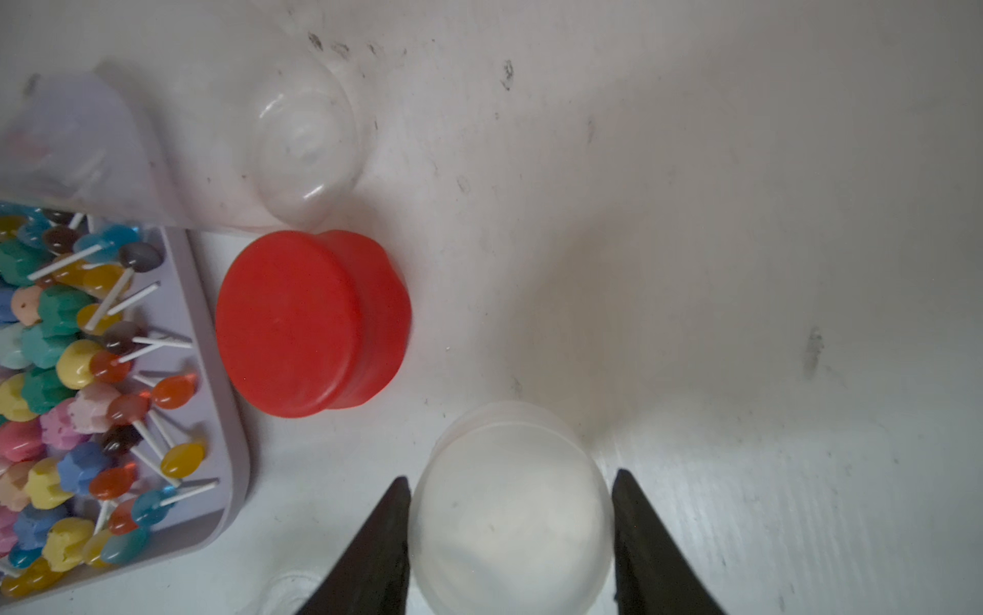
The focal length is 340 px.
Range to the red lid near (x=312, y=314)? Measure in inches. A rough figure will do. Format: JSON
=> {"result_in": 5}
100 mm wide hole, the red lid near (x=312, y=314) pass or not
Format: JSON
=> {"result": true}
